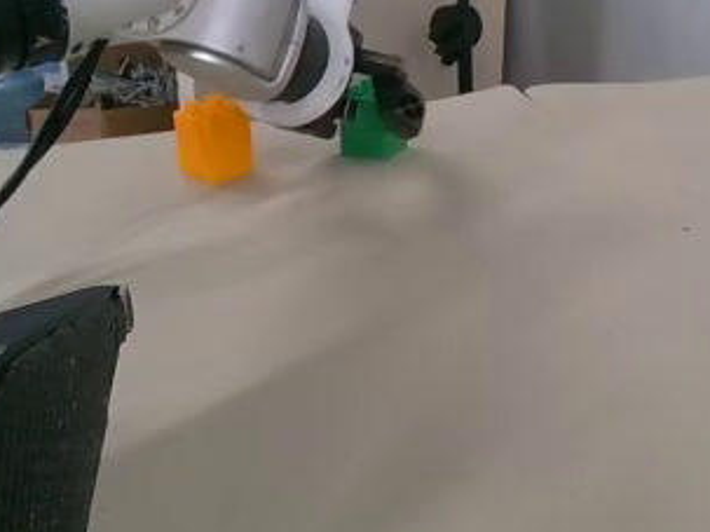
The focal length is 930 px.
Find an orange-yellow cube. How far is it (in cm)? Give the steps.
Position in the image: (212, 141)
Opposite edges: (176, 139), (251, 139)
Span in pixels = 251 - 176 = 75 px
Physical span ≈ 4.4 cm
Depth = focal length · physical span / span in pixels = 930 · 4.4 / 75 = 54.6 cm
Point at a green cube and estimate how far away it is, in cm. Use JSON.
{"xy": [364, 125], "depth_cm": 57.0}
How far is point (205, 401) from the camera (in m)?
0.344
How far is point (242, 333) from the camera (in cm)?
39.1
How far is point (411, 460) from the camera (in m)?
0.310
